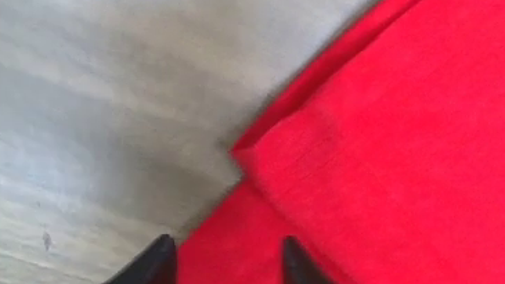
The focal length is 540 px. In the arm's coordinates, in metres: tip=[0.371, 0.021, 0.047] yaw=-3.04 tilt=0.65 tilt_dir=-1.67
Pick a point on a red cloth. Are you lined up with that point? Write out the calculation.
Red cloth: at (476, 158)
Where the gripper would land, going straight down: (216, 217)
Offset right in the image: about 0.086 m
Offset up in the image: about 0.016 m
Image right, in the arm's axes = (cos(yaw), sin(yaw)) = (cos(-3.04), sin(-3.04)) = (-0.995, -0.101)
Image up, in the arm's axes = (-sin(yaw), cos(yaw)) = (0.101, -0.995)
Move = offset right * image right + offset up * image up = 0.086 * (-0.995, -0.101) + 0.016 * (0.101, -0.995) = (-0.084, -0.025) m
Goal = tip + move = (0.371, 0.021) + (-0.084, -0.025) = (0.287, -0.004) m
Distance to move = sqrt((-0.084)^2 + (-0.025)^2) = 0.088 m
Lined up (within 0.02 m)? 0.088 >= 0.02, so no
